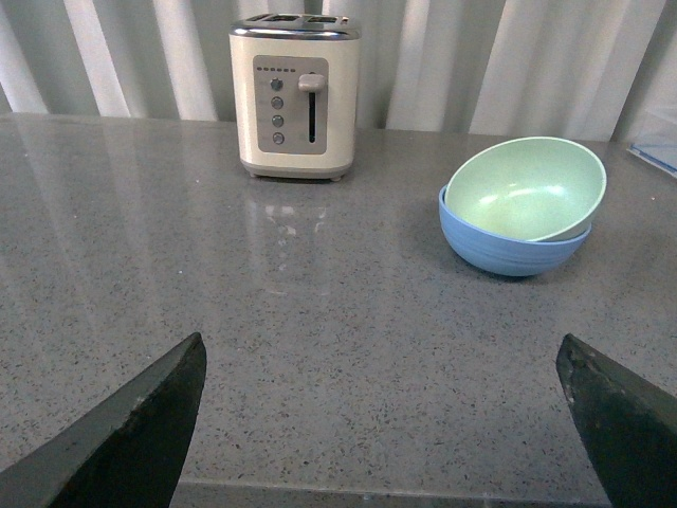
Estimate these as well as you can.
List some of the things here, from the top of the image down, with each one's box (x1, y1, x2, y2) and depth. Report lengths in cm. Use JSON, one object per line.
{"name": "white curtain", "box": [0, 0, 677, 141], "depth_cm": 72.0}
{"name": "cream toaster", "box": [230, 14, 360, 180], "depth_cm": 47.7}
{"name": "clear plastic container", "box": [628, 107, 677, 178], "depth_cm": 75.6}
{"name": "light green bowl", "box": [445, 137, 606, 241], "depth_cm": 42.4}
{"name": "blue bowl", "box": [439, 186, 591, 276], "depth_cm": 36.6}

